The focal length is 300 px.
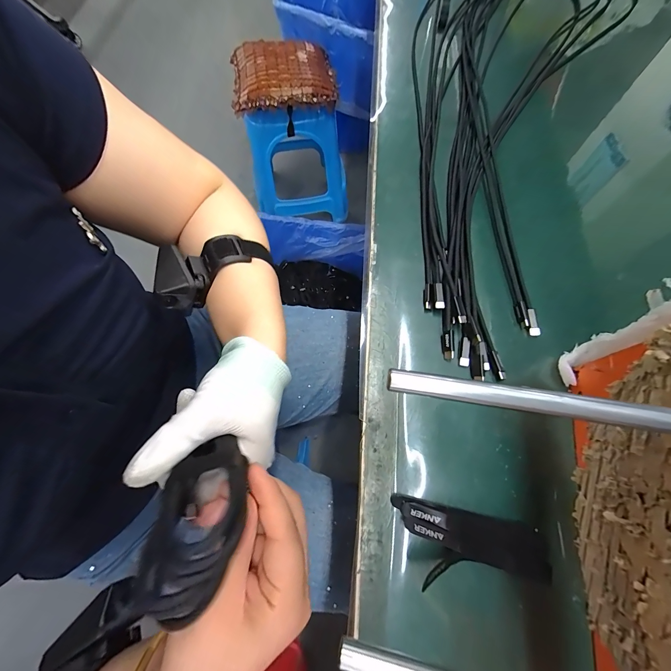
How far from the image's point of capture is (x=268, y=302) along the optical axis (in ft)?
0.824

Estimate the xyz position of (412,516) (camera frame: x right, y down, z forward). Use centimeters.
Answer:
(5.8, 13.7, 22.3)

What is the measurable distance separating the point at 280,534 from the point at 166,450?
75 mm

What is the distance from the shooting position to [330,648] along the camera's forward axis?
773 millimetres

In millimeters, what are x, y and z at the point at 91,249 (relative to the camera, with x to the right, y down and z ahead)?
(-160, -57, 195)

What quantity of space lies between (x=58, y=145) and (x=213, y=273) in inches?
4.57

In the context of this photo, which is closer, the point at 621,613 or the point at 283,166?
the point at 621,613

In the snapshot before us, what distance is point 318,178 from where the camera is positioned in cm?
132.8

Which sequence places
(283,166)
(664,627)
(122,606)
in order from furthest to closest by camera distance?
1. (283,166)
2. (122,606)
3. (664,627)

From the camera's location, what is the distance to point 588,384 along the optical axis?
245 mm

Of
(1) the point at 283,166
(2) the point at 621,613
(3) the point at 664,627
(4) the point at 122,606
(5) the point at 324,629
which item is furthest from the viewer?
(1) the point at 283,166

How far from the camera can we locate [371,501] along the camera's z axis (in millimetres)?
231

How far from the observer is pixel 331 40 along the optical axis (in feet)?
2.879

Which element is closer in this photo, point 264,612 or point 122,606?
point 264,612

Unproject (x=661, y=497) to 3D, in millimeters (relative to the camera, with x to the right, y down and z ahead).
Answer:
(152, 76, 138)

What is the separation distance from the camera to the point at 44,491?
0.184m

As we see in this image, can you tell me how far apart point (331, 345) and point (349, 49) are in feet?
3.043

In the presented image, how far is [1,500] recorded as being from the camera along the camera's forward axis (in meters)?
0.163

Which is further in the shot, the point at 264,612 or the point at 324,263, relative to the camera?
the point at 324,263

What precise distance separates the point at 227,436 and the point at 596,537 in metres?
0.221

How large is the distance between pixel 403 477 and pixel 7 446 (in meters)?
0.250

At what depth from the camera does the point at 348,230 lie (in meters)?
0.951

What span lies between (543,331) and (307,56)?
0.986 metres
